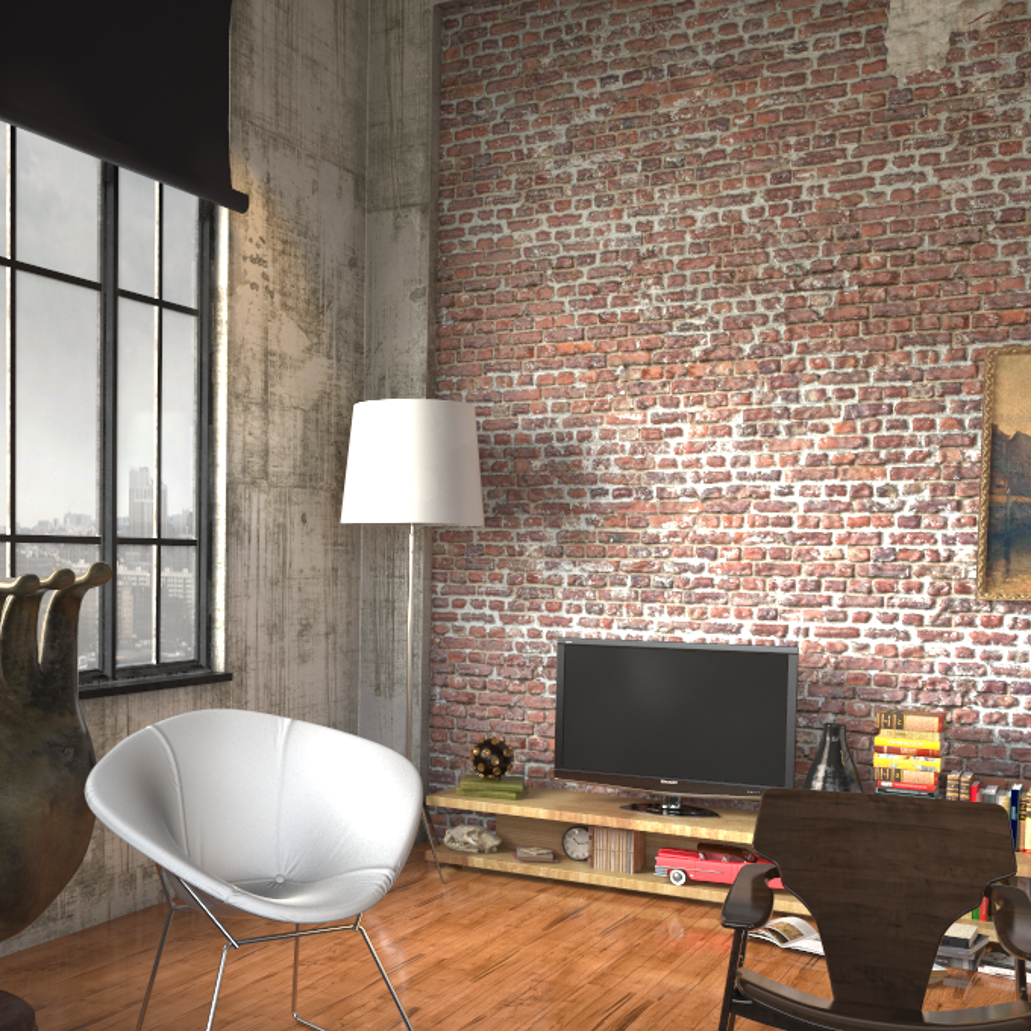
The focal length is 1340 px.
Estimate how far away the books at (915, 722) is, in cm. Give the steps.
Edges: (875, 717), (944, 722)
Real size ≈ 29.6 cm
Size in pixels = √((944 - 875)² + (722 - 717)²) = 69 px
Distance = focal length · real size / size in pixels = 1340 · 29.6 / 69 = 574.8 cm
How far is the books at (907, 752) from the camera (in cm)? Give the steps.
Edges: (873, 749), (941, 752)
Real size ≈ 28.8 cm
Size in pixels = √((941 - 873)² + (752 - 749)²) = 68 px
Distance = focal length · real size / size in pixels = 1340 · 28.8 / 68 = 567.5 cm
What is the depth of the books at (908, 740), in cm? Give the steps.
Edges: (876, 736), (941, 742)
Real size ≈ 28.2 cm
Size in pixels = √((941 - 876)² + (742 - 736)²) = 65 px
Distance = focal length · real size / size in pixels = 1340 · 28.2 / 65 = 581.4 cm
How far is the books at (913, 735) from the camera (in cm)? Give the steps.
Edges: (878, 732), (941, 737)
Real size ≈ 26.7 cm
Size in pixels = √((941 - 878)² + (737 - 732)²) = 63 px
Distance = focal length · real size / size in pixels = 1340 · 26.7 / 63 = 567.9 cm
